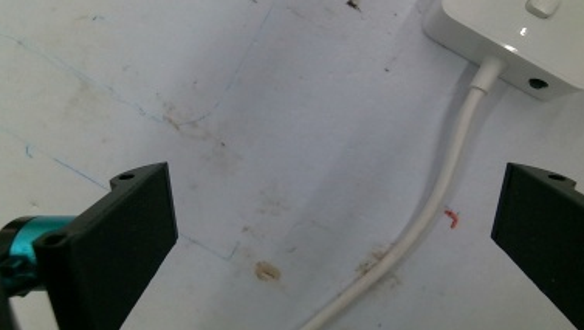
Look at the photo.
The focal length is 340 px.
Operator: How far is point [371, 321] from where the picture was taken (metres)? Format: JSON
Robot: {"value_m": 0.197}
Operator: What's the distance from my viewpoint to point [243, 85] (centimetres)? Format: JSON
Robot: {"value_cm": 20.0}
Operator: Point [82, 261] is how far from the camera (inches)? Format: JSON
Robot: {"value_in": 2.4}
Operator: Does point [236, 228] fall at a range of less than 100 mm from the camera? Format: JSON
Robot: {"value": false}
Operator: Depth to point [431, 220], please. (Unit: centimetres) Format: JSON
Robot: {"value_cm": 19.0}
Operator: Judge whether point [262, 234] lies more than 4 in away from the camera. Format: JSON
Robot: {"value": true}
